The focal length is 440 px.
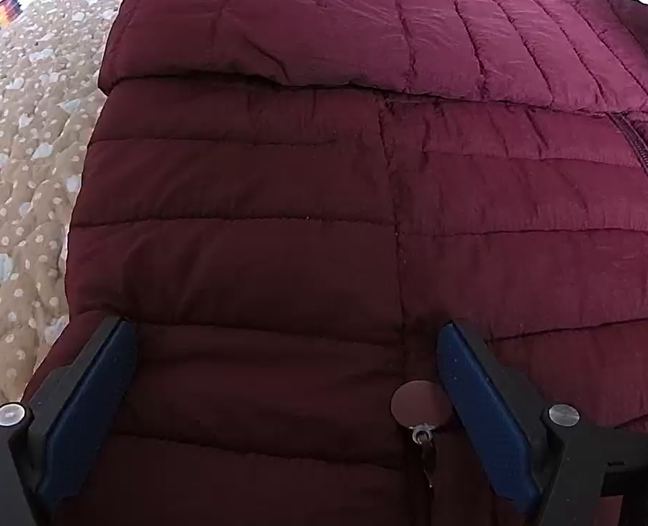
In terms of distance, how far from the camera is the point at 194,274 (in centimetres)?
12.5

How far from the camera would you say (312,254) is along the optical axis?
0.438 ft

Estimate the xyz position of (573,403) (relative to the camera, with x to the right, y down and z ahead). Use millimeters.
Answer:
(73, 43, 111)

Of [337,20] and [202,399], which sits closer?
[202,399]

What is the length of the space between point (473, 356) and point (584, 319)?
0.058 m

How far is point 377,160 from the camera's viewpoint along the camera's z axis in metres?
0.157

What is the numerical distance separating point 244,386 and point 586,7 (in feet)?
0.996

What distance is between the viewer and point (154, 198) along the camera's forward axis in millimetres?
138

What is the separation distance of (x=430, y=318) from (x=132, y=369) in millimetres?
84

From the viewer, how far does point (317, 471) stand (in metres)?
0.100

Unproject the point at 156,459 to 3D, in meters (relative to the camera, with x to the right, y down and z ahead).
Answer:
(-0.040, 0.050, 0.096)

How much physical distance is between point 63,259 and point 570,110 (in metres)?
0.236

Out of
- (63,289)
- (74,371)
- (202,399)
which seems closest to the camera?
(74,371)

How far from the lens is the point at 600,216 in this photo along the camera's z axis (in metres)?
0.153

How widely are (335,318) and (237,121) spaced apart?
8.5cm

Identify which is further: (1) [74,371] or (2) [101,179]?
(2) [101,179]

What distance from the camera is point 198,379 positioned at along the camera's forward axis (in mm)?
110

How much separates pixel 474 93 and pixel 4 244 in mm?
210

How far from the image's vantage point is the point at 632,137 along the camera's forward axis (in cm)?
18.4

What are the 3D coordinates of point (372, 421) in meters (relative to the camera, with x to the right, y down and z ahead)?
(0.013, 0.041, 0.108)

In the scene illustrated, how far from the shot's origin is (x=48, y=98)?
192 mm

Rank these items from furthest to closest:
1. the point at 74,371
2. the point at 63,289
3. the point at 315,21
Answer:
the point at 315,21, the point at 63,289, the point at 74,371

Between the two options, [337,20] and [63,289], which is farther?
[337,20]
